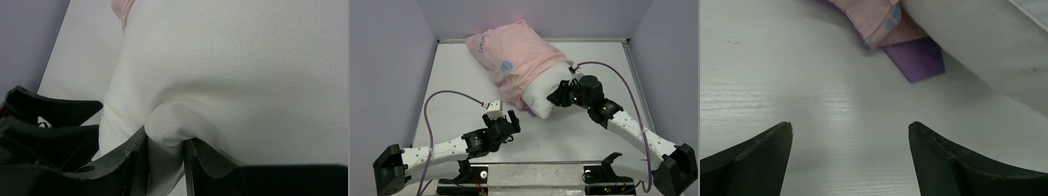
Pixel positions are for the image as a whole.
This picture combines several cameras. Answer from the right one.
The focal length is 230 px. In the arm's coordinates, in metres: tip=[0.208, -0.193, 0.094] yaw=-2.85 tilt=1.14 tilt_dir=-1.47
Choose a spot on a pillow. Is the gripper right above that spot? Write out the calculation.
Pillow: pixel (983, 33)
Going straight down, the gripper lands at: (818, 132)
Error right in the picture ≈ 0.097 m
Error up in the picture ≈ 0.068 m
Picture right, in the arm's axes = (cos(yaw), sin(yaw)) = (cos(-2.85), sin(-2.85)) = (-0.958, -0.287)
Picture up, in the arm's axes = (-sin(yaw), cos(yaw)) = (0.287, -0.958)
Move = error right × picture right + error up × picture up = 0.097 × (-0.958, -0.287) + 0.068 × (0.287, -0.958) = (-0.073, -0.093) m
New position = tip + move = (0.208, -0.193) + (-0.073, -0.093) = (0.135, -0.286) m
Length of the move = √((-0.073)² + (-0.093)²) = 0.118 m
Lined up (within 0.02 m)? 0.118 ≥ 0.02, so no
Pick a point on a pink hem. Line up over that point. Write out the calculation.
Pink hem: pixel (869, 9)
Going straight down, the gripper lands at: (818, 132)
Error right in the picture ≈ 0.030 m
Error up in the picture ≈ 0.108 m
Picture right, in the arm's axes = (cos(yaw), sin(yaw)) = (cos(-2.85), sin(-2.85)) = (-0.958, -0.287)
Picture up, in the arm's axes = (-sin(yaw), cos(yaw)) = (0.287, -0.958)
Move = error right × picture right + error up × picture up = 0.030 × (-0.958, -0.287) + 0.108 × (0.287, -0.958) = (0.002, -0.112) m
New position = tip + move = (0.208, -0.193) + (0.002, -0.112) = (0.210, -0.305) m
Length of the move = √(0.002² + (-0.112)²) = 0.112 m
Lined up to begin with (within 0.02 m)? 0.112 ≥ 0.02, so no
